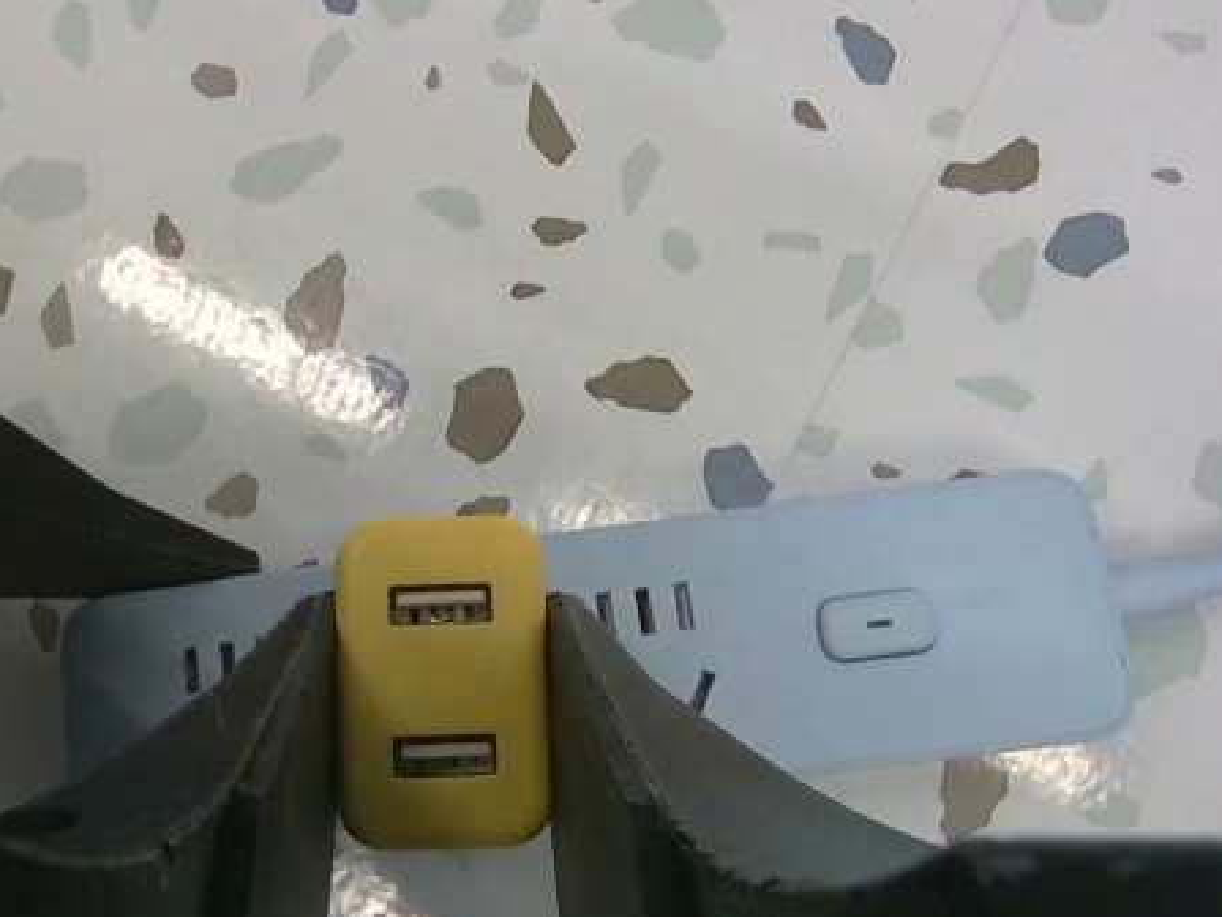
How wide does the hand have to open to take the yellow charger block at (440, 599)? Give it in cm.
2.5 cm
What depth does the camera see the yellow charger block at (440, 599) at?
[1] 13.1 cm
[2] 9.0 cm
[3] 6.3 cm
1
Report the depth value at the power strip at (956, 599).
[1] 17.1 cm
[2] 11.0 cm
1
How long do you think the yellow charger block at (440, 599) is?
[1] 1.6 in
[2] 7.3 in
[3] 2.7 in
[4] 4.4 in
1
